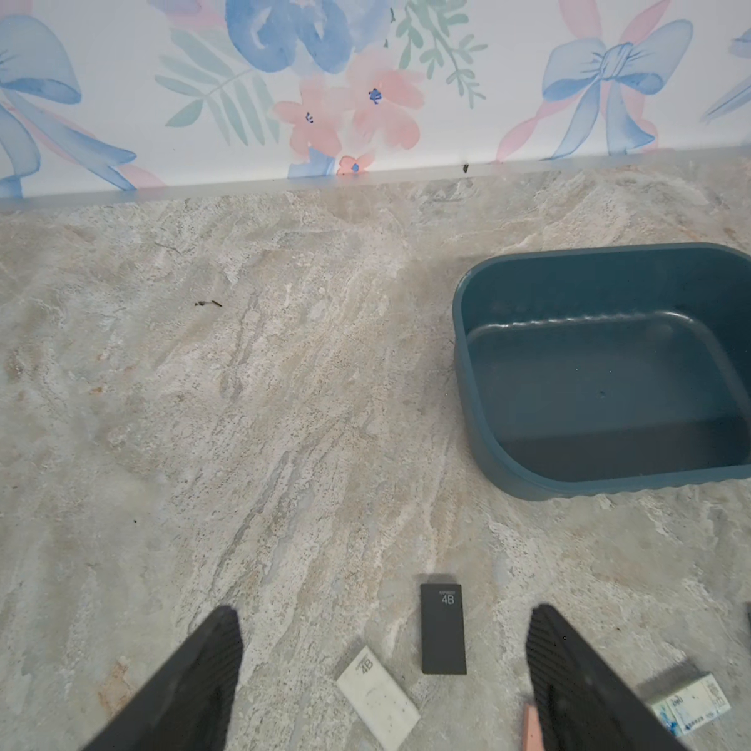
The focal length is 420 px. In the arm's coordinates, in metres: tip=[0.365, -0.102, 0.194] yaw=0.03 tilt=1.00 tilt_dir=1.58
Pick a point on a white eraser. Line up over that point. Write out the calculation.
White eraser: pixel (379, 697)
Spot straight below the gripper: (380, 637)
Error right in the picture: about 0.000 m
Error up in the picture: about -0.027 m
Picture right, in the arm's axes = (cos(yaw), sin(yaw)) = (cos(0.03), sin(0.03)) = (1.000, 0.030)
Picture up, in the arm's axes = (-sin(yaw), cos(yaw)) = (-0.030, 1.000)
Move = error right * picture right + error up * picture up = 0.000 * (1.000, 0.030) + (-0.027) * (-0.030, 1.000) = (0.001, -0.027) m
Target = tip + move = (0.365, -0.102) + (0.001, -0.027) = (0.366, -0.129) m
Length of the move = sqrt(0.001^2 + (-0.027)^2) = 0.027 m
Lined up already (within 0.02 m)? 0.027 >= 0.02, so no
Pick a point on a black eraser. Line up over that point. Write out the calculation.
Black eraser: pixel (443, 628)
Spot straight below the gripper: (380, 637)
Error right in the picture: about 0.037 m
Error up in the picture: about 0.005 m
Picture right, in the arm's axes = (cos(yaw), sin(yaw)) = (cos(0.03), sin(0.03)) = (1.000, 0.030)
Picture up, in the arm's axes = (-sin(yaw), cos(yaw)) = (-0.030, 1.000)
Move = error right * picture right + error up * picture up = 0.037 * (1.000, 0.030) + 0.005 * (-0.030, 1.000) = (0.037, 0.006) m
Target = tip + move = (0.365, -0.102) + (0.037, 0.006) = (0.402, -0.096) m
Length of the move = sqrt(0.037^2 + 0.006^2) = 0.037 m
Lined up already (within 0.02 m)? 0.037 >= 0.02, so no
